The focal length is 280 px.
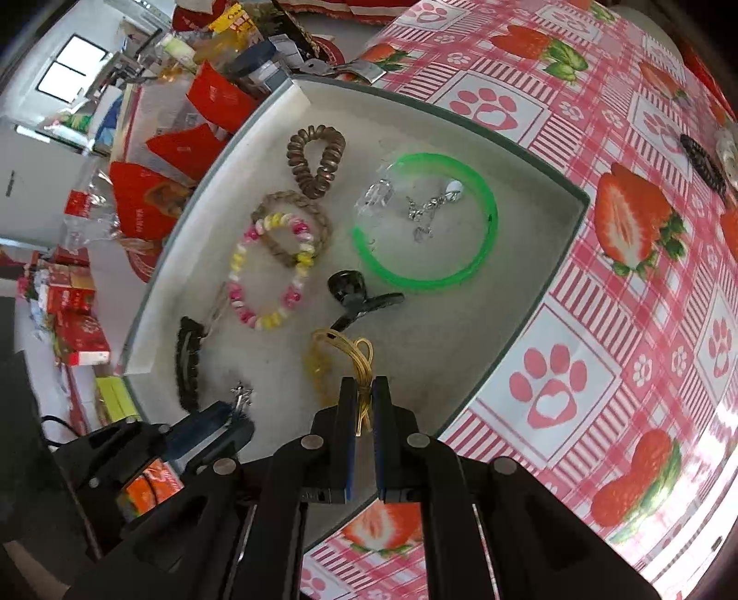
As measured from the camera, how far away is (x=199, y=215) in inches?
6.96

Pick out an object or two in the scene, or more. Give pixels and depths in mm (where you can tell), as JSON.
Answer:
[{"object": "yellow corded bracelet", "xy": [342, 360]}, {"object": "strawberry-and-paw-print tablecloth", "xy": [623, 323]}, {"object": "tray", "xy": [461, 351], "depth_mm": 135}]

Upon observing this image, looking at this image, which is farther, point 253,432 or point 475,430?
point 253,432

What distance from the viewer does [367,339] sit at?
150 mm

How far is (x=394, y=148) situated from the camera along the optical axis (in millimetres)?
152

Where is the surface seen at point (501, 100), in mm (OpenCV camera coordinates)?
(96, -147, 135)

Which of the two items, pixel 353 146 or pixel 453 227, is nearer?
pixel 453 227

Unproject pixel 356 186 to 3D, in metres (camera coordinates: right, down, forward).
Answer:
(-0.003, -0.077, 0.158)

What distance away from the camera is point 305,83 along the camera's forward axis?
0.494 ft

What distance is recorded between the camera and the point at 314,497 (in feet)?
0.21

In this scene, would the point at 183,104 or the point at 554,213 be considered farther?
the point at 183,104

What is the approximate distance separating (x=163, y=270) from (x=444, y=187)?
20.3cm

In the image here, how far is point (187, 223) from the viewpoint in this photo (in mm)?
173

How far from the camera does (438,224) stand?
0.14m

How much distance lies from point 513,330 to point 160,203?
489 millimetres

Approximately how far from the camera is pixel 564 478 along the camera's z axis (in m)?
0.11

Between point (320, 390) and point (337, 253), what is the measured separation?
0.256 feet

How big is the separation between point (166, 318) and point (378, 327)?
186mm
